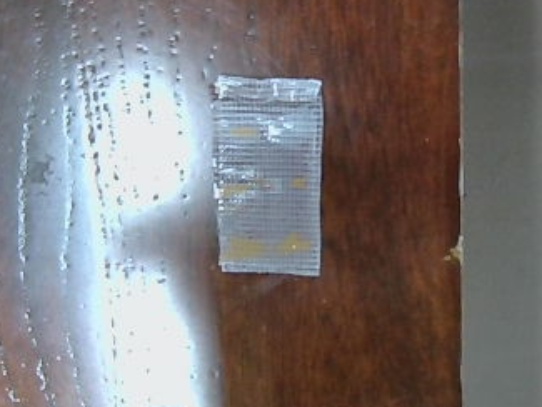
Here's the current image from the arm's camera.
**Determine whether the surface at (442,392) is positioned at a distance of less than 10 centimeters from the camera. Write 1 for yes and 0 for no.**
0

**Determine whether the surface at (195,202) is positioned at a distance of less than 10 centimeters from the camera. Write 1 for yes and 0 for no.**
0

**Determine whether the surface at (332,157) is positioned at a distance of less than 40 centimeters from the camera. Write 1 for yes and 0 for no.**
1

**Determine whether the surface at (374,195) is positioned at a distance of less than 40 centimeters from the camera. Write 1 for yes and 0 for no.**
1

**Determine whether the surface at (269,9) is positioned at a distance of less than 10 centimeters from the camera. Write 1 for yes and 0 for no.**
0

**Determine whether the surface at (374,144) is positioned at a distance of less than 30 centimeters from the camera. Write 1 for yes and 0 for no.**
1

